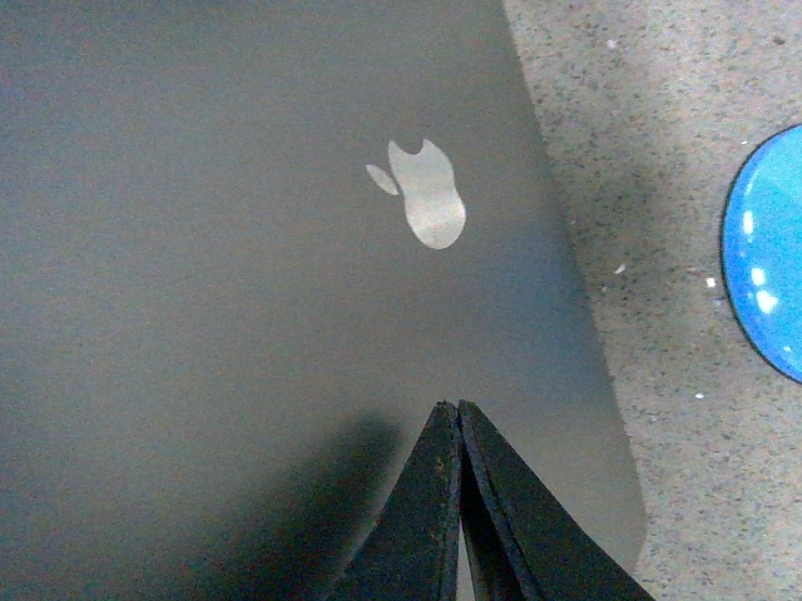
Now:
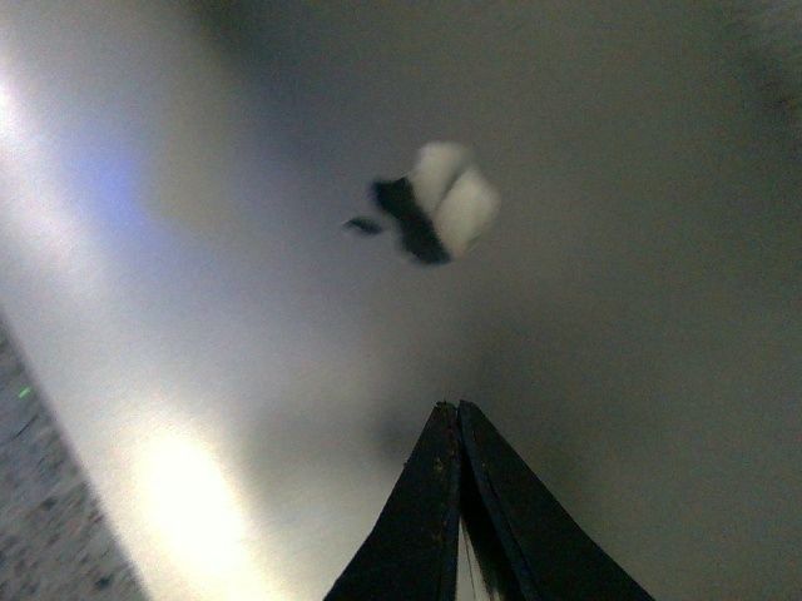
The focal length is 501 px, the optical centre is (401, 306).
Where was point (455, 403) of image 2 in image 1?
on the gripper
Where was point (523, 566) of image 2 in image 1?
on the gripper
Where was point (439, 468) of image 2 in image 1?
on the gripper
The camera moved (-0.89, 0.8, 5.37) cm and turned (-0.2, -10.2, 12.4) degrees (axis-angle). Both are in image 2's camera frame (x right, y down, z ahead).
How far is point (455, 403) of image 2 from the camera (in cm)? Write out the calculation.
Match in image 1: it moves with the camera, so can't triangulate
Depth ~ 11.9 cm
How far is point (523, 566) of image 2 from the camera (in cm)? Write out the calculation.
Match in image 1: it moves with the camera, so can't triangulate
Depth ~ 6.2 cm
